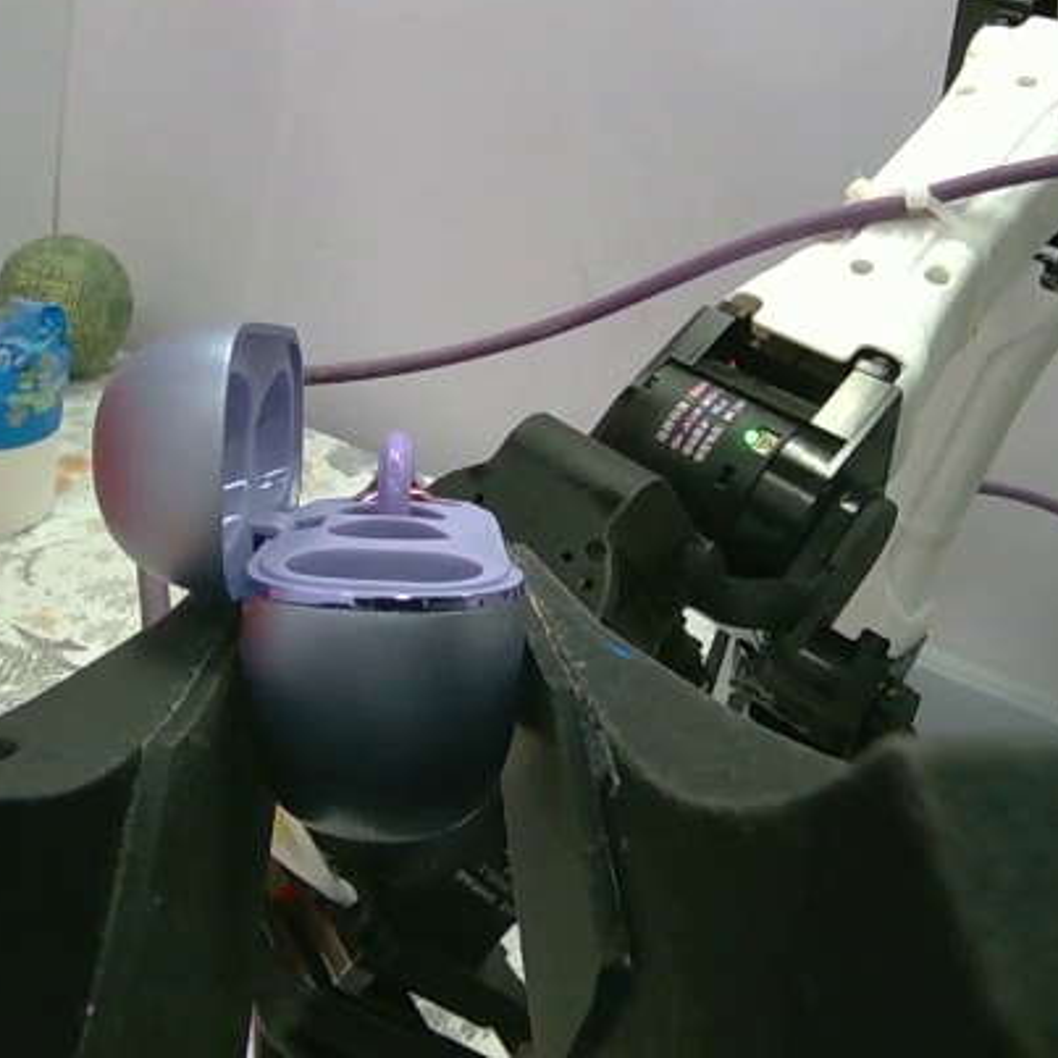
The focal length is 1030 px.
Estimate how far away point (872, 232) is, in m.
0.331
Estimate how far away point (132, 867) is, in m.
0.069
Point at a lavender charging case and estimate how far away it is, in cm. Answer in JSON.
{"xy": [381, 636], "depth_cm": 9.0}
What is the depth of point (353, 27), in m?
0.849
